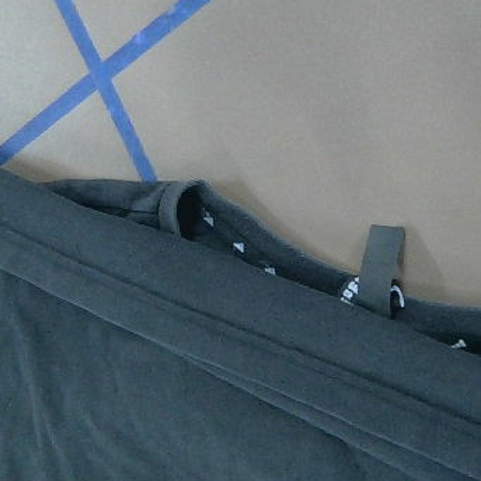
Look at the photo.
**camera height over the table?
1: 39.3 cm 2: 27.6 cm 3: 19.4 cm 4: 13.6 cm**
2

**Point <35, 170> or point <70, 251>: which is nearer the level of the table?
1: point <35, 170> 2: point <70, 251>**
1

